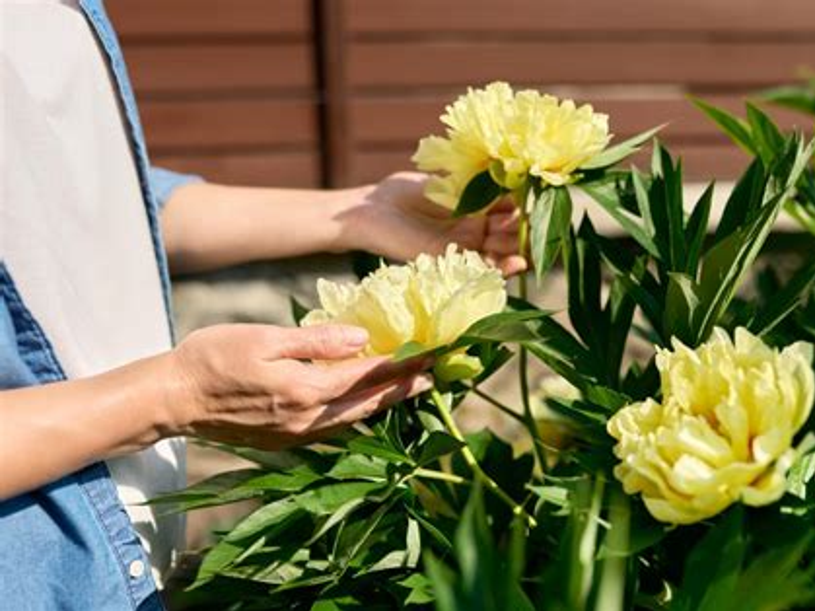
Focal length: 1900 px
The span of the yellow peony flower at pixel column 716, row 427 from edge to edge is 0.5 feet.
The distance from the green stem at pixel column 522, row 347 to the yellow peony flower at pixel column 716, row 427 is 0.8 feet.
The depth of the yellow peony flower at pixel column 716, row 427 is 4.0 feet.
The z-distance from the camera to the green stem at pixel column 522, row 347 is 4.7 feet.
